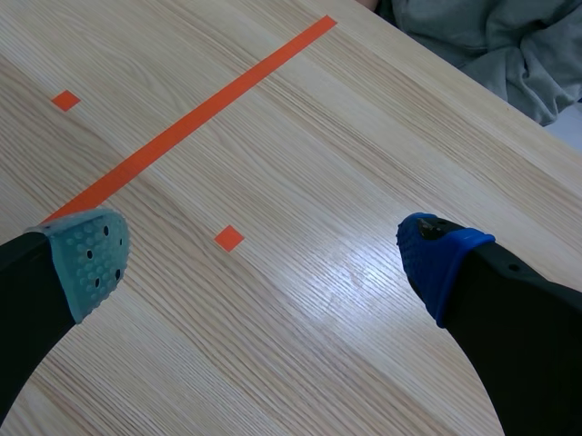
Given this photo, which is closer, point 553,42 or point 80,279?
point 80,279

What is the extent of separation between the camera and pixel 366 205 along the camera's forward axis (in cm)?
36.6

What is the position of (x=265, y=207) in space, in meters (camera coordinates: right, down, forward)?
(-0.029, -0.008, 0.343)

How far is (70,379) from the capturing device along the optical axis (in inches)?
10.00

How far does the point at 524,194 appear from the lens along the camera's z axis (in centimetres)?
41.5

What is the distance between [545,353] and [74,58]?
1.504 feet

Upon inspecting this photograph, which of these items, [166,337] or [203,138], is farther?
[203,138]

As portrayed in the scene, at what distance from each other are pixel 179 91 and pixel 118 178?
0.120m

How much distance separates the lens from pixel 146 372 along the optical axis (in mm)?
266

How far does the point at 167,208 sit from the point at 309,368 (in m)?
0.187

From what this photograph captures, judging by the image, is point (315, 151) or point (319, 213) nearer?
point (319, 213)

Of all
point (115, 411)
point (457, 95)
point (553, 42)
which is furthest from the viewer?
point (553, 42)

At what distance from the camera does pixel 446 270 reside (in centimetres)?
9.0

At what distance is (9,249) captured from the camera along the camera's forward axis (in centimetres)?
8.2

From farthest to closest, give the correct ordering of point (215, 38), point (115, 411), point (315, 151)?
point (215, 38) → point (315, 151) → point (115, 411)

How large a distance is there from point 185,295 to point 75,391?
99 mm

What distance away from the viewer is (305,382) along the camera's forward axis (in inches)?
11.23

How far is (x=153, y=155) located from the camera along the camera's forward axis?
0.342 metres

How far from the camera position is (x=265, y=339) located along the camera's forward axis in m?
0.293

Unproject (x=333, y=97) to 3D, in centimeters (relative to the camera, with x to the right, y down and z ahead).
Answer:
(4.3, -14.0, 42.0)

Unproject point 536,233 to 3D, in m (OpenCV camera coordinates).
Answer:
(0.269, 0.020, 0.394)

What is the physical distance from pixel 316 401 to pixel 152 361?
0.132m
